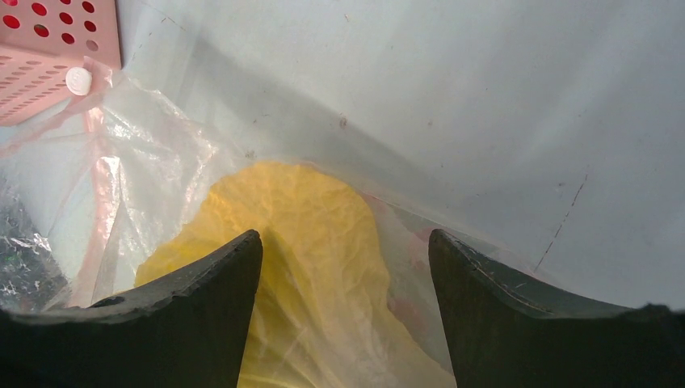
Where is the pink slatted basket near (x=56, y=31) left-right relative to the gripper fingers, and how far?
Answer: left 20.5 cm
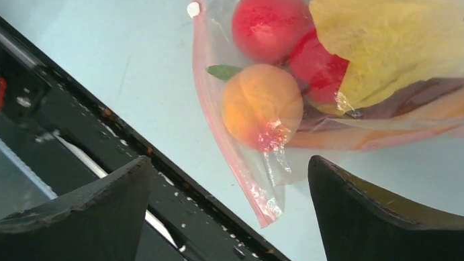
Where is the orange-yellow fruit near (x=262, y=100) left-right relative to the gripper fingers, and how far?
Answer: right 2.8 cm
